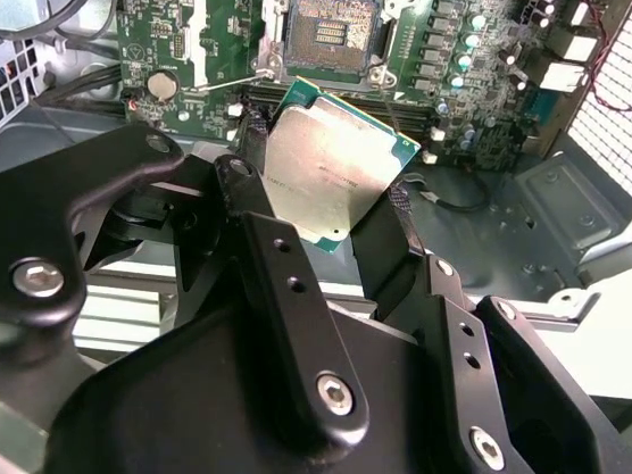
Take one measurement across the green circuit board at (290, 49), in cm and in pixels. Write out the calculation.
Physical span: about 28.6 cm
Endpoints: (121, 49), (540, 49)
Apparent span = 540 - 121 = 419 px
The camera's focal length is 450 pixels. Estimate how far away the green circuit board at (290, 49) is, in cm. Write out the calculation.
Depth = focal length * physical span / apparent span = 450 * 28.6 / 419 = 30.7 cm
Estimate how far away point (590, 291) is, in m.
0.23
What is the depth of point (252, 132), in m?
0.14
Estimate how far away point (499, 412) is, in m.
0.07
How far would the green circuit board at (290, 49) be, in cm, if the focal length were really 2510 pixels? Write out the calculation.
Depth = focal length * physical span / apparent span = 2510 * 28.6 / 419 = 171.3 cm
